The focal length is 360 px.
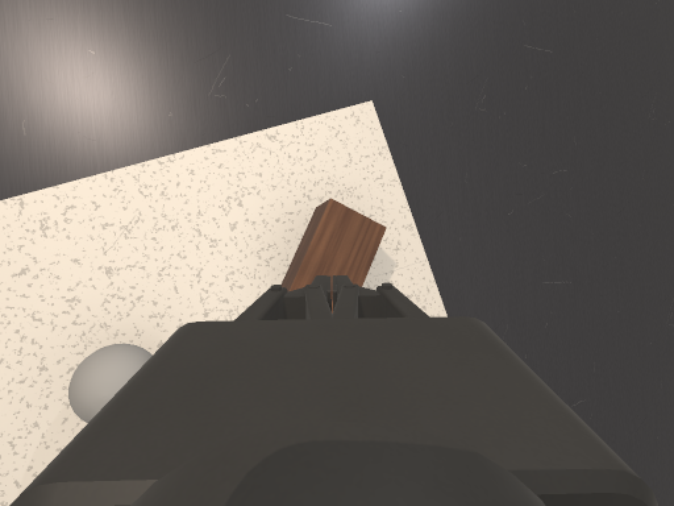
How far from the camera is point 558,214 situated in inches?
11.86

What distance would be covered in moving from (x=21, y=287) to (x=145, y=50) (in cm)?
14.9

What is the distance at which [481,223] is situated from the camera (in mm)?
277

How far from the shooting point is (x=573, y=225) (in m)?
0.306

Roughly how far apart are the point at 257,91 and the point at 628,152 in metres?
0.336

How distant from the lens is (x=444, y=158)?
0.269 metres

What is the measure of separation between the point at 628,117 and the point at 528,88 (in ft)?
0.384

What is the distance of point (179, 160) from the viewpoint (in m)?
0.211

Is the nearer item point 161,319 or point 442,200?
point 161,319

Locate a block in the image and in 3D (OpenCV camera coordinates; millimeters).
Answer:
(335, 247), at (-1, -3, 201)

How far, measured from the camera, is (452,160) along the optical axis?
0.889ft

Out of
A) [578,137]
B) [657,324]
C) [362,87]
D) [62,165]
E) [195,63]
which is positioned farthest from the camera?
[657,324]

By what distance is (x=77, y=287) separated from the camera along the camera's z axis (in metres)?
0.194

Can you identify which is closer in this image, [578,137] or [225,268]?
[225,268]

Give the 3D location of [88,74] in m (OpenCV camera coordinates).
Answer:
(-0.140, -0.101, 0.201)

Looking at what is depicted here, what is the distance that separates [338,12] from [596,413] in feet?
1.259

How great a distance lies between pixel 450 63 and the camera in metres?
0.273

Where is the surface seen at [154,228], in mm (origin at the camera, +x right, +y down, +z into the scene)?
(-106, -14, 206)

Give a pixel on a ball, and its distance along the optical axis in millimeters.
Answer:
(103, 377), 164 millimeters
